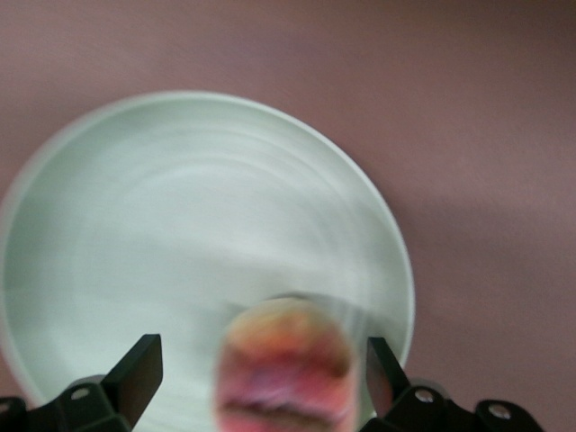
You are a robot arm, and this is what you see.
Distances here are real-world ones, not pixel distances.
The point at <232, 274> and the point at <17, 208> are 0.120m apart.
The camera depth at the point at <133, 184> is 0.196m.
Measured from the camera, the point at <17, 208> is 0.184m away.
